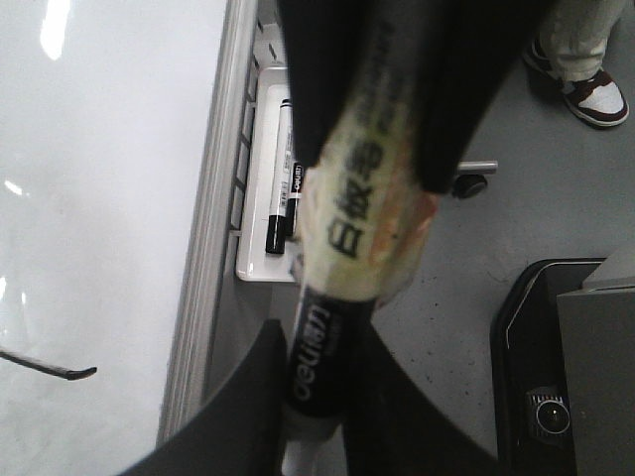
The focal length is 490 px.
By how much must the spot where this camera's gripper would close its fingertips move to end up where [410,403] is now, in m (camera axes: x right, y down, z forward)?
(0.015, -0.003, -0.037)

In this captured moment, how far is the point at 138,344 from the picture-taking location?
0.723ft

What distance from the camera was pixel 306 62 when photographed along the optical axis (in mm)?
70

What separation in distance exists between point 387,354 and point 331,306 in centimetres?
1.8

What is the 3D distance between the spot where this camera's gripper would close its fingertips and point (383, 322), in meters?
0.95

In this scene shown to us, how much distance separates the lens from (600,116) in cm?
105.3

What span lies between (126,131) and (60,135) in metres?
0.03

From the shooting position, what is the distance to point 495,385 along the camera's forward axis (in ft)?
3.06

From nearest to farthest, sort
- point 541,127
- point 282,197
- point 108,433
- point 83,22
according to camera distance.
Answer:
point 108,433 → point 83,22 → point 282,197 → point 541,127

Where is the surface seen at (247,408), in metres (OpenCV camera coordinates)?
(-0.011, 0.029, 0.076)

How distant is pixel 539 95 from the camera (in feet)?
3.71

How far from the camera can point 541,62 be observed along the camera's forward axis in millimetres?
1102

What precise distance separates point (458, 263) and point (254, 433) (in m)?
1.02

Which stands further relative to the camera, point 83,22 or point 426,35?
point 83,22

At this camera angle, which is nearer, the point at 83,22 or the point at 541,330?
the point at 83,22

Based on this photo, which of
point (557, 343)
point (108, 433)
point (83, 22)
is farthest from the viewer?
point (557, 343)

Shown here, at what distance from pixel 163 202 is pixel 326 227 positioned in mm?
177

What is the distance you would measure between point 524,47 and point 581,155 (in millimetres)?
1142

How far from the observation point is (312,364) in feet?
0.30

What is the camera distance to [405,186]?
7.7cm

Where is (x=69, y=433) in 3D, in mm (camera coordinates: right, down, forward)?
(-100, 87, 198)

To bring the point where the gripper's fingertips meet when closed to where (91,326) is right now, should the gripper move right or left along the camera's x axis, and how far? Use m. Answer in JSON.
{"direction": "left", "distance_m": 0.096}

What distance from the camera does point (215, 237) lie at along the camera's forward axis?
0.25 meters

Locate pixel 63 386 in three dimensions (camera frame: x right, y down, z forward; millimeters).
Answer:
(-103, 68, 200)

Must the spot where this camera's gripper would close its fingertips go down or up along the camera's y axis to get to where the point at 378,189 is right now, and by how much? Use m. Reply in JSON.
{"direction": "up", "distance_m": 0.037}

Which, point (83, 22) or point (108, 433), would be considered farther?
point (83, 22)

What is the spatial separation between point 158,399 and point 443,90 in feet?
0.67
